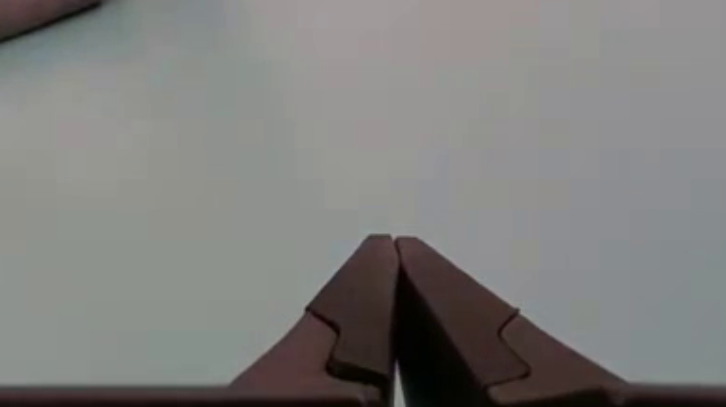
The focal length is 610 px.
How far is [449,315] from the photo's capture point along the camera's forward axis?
0.076m

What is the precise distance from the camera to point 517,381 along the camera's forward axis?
6.1cm

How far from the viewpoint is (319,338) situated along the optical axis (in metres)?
0.069

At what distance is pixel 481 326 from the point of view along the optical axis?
0.073 meters

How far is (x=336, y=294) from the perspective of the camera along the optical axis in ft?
0.261

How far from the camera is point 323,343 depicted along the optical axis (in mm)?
67

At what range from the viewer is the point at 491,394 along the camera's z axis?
0.060 metres
